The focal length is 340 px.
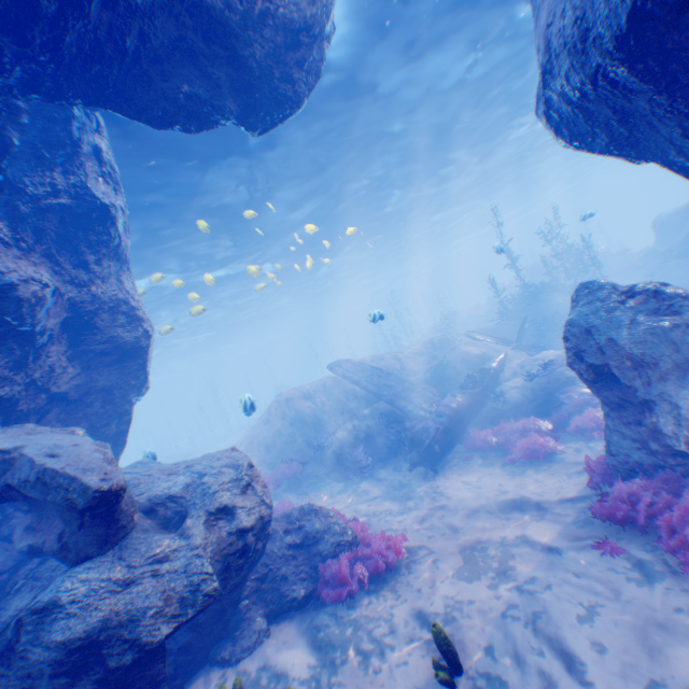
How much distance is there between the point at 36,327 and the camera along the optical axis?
648 cm

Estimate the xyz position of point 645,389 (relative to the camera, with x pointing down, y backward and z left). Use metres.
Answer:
(0.68, -5.27, -4.60)

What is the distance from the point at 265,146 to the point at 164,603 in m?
14.2

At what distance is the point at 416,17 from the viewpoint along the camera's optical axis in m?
10.7

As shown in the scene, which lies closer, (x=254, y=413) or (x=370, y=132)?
(x=370, y=132)

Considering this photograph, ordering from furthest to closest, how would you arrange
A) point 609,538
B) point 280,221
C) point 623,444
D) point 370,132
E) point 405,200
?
point 405,200
point 280,221
point 370,132
point 623,444
point 609,538

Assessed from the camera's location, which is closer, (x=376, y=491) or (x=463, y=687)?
(x=463, y=687)

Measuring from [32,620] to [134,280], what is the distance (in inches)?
321

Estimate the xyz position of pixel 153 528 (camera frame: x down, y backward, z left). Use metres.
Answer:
(3.02, -5.66, 3.14)

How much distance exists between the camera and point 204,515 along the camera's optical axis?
589 cm

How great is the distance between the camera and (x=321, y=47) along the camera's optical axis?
714 cm

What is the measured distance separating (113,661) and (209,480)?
8.58 feet

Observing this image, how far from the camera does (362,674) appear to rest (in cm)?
500

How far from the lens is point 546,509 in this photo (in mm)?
6906

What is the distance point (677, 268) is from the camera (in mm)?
20672

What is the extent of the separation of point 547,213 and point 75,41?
87029 mm

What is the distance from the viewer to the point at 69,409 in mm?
8016

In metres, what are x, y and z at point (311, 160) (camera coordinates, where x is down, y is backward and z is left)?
(-8.37, -15.71, 1.50)

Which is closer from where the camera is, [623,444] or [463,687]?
[463,687]

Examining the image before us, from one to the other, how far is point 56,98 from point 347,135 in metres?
11.7

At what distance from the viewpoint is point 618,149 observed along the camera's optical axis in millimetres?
5875

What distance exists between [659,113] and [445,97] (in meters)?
13.3

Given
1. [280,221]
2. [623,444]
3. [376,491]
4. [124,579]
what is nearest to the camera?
[124,579]
